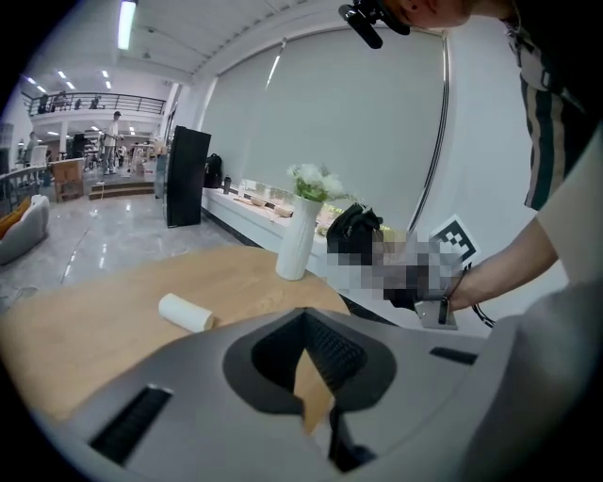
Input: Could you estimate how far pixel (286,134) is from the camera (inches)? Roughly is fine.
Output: 45 in
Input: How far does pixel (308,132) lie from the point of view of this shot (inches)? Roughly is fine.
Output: 41 in
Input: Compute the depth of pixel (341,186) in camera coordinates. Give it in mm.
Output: 316 mm
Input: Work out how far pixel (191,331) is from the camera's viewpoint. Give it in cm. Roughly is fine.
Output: 18 cm
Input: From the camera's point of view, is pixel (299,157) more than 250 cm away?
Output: no
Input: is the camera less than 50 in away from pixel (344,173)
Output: yes
